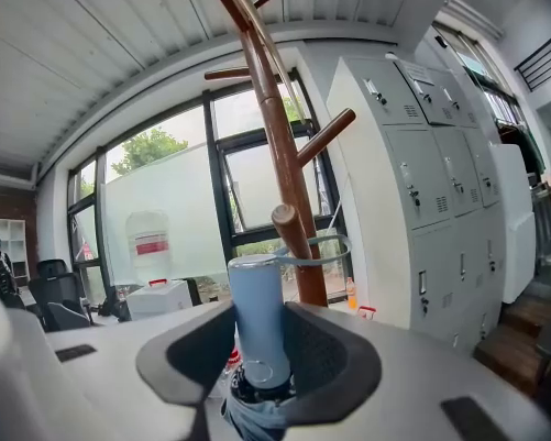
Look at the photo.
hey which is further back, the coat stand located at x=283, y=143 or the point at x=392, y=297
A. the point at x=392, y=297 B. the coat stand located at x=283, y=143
A
